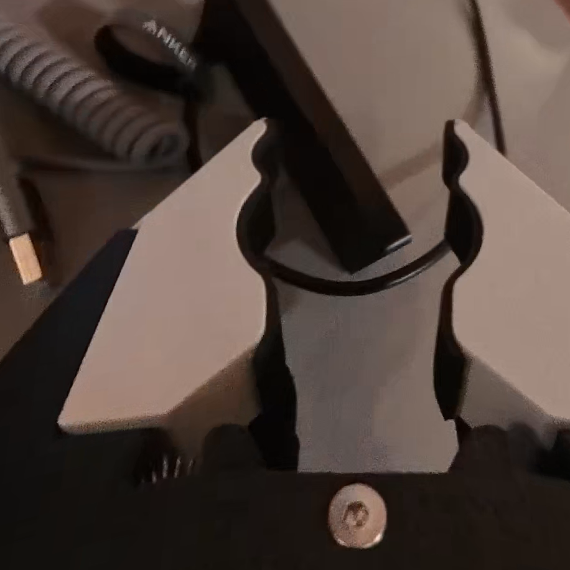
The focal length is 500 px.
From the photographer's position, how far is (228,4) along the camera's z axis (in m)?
0.150

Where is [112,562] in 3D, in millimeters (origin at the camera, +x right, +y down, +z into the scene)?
(-15, 24, 58)

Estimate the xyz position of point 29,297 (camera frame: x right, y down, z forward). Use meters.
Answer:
(-0.064, -0.001, 0.146)

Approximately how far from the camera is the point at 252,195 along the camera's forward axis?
0.103 metres

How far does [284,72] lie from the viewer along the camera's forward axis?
0.477ft

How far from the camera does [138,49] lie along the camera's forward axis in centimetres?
17.0

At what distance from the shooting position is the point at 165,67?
162 mm

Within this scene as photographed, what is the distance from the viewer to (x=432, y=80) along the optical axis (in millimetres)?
206

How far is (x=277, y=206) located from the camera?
0.170 meters

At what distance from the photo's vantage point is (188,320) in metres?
0.082

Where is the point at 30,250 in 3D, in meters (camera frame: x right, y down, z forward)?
(-0.061, -0.012, 0.136)

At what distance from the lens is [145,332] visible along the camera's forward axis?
3.21 inches
